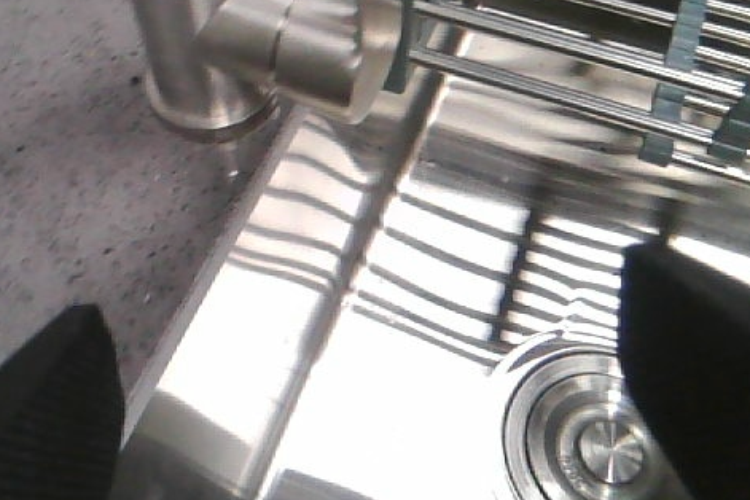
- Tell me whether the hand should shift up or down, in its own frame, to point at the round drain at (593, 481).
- down
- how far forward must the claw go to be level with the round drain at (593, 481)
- 9.3 inches
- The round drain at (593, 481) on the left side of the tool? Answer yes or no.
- no
